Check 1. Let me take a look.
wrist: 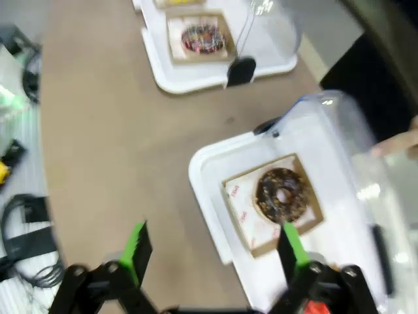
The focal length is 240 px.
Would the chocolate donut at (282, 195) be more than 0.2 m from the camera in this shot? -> Yes
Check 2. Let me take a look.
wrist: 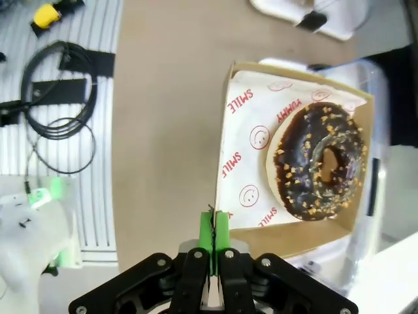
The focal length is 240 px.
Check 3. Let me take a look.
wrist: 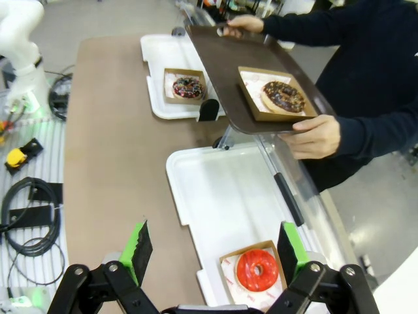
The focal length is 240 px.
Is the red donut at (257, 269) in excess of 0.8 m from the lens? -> No
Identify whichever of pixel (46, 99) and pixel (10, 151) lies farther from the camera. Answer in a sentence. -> Pixel (46, 99) is the more distant one.
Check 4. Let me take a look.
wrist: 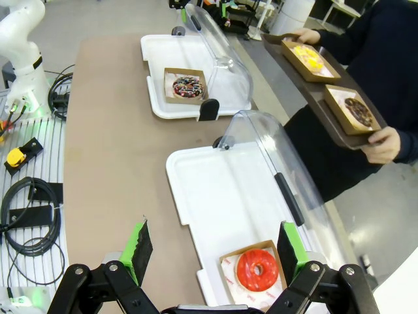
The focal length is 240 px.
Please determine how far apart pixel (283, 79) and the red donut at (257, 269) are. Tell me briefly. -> Approximately 2.591 m.
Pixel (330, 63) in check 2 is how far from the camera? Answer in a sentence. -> It's 0.497 m away.
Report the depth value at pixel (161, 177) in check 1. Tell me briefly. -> Depth: 0.383 m.
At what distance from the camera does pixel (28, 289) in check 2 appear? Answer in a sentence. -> It's about 0.234 m away.
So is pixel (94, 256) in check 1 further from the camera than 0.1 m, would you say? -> Yes
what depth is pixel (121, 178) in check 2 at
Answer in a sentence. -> The depth is 0.398 m.
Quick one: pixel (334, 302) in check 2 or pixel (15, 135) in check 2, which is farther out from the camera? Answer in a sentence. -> Pixel (15, 135) in check 2 is further away.
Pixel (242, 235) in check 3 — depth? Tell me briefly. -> Depth: 0.514 m.
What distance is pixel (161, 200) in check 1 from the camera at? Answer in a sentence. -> It's roughly 0.373 m from the lens.
